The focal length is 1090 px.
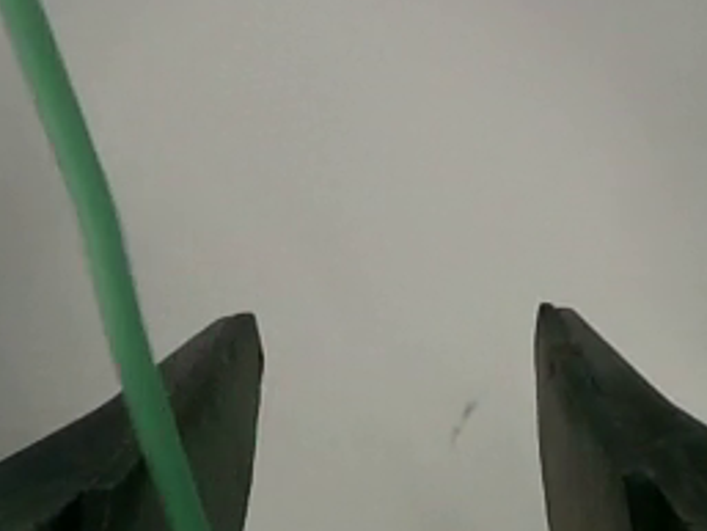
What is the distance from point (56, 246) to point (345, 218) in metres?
0.15

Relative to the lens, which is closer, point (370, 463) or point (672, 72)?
point (672, 72)

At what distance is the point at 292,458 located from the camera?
337 mm

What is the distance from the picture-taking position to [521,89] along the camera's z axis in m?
0.33

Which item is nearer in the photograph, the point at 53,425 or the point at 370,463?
the point at 370,463

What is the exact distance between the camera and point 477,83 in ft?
1.10

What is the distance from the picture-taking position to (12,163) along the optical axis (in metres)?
0.49

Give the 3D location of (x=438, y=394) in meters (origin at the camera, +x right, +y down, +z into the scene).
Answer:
(0.025, 0.036, 0.310)

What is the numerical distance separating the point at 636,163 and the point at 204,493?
0.20 m

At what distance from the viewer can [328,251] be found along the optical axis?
0.35 meters

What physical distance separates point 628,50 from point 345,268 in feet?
0.36

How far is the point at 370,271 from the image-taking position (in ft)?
1.12

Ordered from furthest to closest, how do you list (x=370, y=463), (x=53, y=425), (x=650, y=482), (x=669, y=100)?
(x=53, y=425) → (x=370, y=463) → (x=669, y=100) → (x=650, y=482)

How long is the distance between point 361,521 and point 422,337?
0.180 ft

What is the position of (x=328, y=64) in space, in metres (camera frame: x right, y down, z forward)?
(-0.008, -0.071, 0.382)

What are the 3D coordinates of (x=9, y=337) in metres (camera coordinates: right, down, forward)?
(-0.137, 0.028, 0.449)

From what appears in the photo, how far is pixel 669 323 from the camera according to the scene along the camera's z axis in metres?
0.27

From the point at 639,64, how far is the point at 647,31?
0.01 metres

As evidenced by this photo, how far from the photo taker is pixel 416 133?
346mm

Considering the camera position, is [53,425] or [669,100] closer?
[669,100]

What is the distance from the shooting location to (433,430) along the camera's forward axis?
1.011ft

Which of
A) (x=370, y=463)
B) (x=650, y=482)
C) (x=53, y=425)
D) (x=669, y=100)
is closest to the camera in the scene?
(x=650, y=482)

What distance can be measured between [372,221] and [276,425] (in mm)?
70
